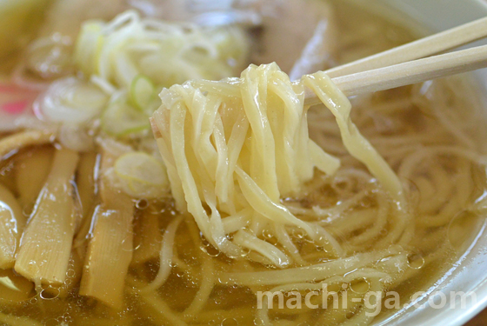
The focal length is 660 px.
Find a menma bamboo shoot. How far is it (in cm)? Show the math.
Pixel: (51, 226)
Edges: (39, 280), (67, 149)
Span in the image = √((67 - 39)² + (280 - 149)²) = 134 px
True span ≈ 3.7 cm
Distance from the camera = focal length · true span / span in the image = 660 · 3.7 / 134 = 18.2 cm
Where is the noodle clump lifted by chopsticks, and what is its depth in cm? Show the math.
Pixel: (255, 159)
Edges: (152, 119), (404, 215)
Span in the image = √((404 - 152)² + (215 - 119)²) = 270 px
True span ≈ 7.1 cm
Distance from the camera = focal length · true span / span in the image = 660 · 7.1 / 270 = 17.4 cm
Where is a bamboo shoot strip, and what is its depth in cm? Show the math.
Pixel: (109, 241)
Edges: (105, 303), (116, 143)
Span in the image = √((116 - 105)² + (303 - 143)²) = 160 px
True span ≈ 4.4 cm
Distance from the camera = focal length · true span / span in the image = 660 · 4.4 / 160 = 18.2 cm
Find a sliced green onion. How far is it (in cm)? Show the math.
Pixel: (71, 101)
Edges: (37, 103), (107, 98)
Span in the image = √((107 - 37)² + (103 - 98)²) = 70 px
True span ≈ 2.5 cm
Distance from the camera = focal length · true span / span in the image = 660 · 2.5 / 70 = 23.6 cm
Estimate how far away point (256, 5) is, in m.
0.28
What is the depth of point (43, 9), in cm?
27.1
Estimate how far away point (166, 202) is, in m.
0.20
